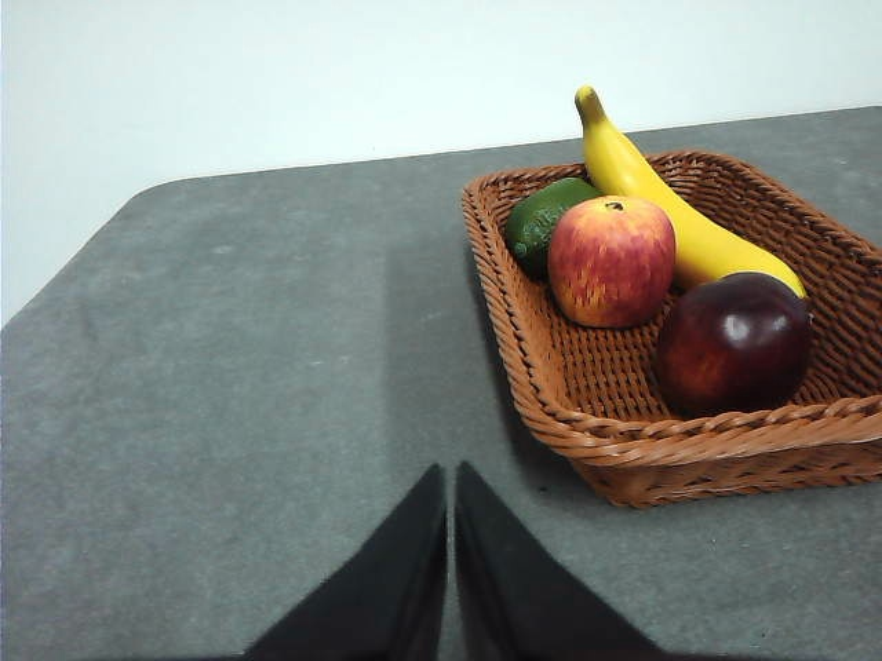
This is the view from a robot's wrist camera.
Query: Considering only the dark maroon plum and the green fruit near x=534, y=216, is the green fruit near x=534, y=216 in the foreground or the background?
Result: The background
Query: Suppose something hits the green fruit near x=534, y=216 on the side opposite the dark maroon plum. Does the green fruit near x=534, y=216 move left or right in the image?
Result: Right
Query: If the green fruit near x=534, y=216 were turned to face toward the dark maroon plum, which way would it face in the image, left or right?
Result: Right
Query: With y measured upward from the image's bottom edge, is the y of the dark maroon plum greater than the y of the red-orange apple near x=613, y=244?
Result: No
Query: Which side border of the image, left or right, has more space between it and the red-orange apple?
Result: Left
